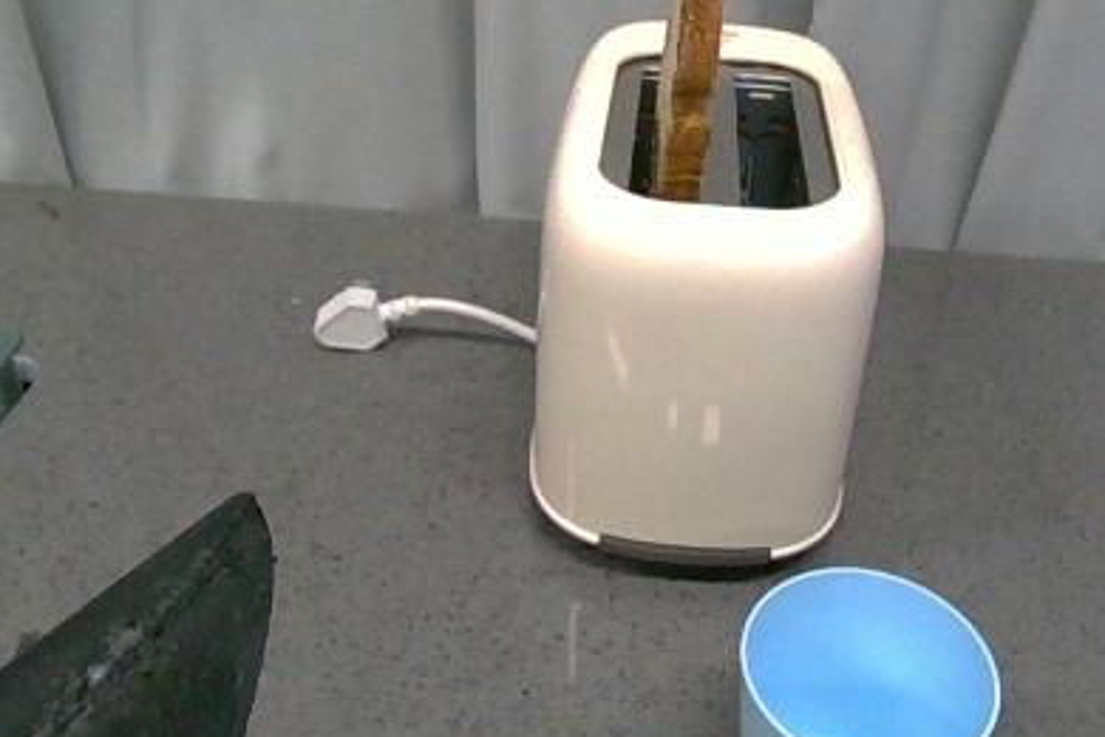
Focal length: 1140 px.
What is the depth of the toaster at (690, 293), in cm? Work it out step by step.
True size ≈ 12.4 cm
Edge pixels: (542, 284), (873, 305)
Size in the image = sqrt((873 - 542)^2 + (305 - 284)^2) = 332 px
Depth = focal length * true size / size in the image = 1140 * 12.4 / 332 = 42.6 cm
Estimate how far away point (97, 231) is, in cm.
69.4
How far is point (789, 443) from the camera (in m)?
0.439
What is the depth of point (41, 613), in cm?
44.3
